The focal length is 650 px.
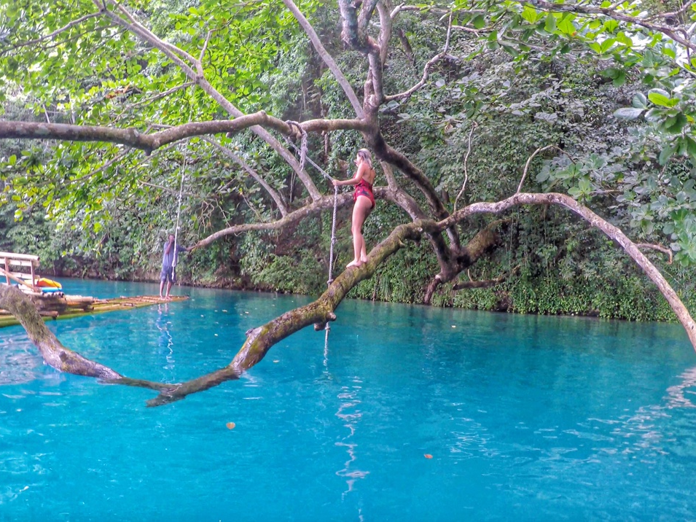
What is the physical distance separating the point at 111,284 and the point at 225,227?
4.83 m

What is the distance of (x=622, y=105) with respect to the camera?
15.4 meters

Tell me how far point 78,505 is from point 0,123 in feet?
8.07

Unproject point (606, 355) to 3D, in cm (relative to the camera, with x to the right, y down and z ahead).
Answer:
(443, 162, 1108)

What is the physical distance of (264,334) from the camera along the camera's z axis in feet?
20.0

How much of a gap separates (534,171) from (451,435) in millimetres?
11601

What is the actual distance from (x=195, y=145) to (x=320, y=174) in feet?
28.6

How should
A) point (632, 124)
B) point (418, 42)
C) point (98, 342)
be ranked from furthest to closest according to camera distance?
point (418, 42) > point (632, 124) > point (98, 342)

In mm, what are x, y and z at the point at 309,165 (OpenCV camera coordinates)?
(-1187, -2944, 19947)

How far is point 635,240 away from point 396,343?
8060 mm

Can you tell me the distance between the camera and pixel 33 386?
7264 mm

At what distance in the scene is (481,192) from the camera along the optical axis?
1644 cm

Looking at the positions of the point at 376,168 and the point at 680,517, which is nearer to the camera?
the point at 680,517

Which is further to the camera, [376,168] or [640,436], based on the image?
[376,168]

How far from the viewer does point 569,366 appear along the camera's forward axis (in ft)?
32.4

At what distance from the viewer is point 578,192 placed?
9.51m

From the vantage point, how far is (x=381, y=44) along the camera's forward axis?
9099mm

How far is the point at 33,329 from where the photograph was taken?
18.5 feet

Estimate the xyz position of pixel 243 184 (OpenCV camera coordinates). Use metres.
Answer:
(-2.63, -1.93, 16.30)

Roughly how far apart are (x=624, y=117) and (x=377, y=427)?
3522 mm

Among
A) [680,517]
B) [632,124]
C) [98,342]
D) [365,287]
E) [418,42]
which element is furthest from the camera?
[365,287]

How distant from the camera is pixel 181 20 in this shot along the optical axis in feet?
30.7

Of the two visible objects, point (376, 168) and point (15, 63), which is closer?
point (15, 63)
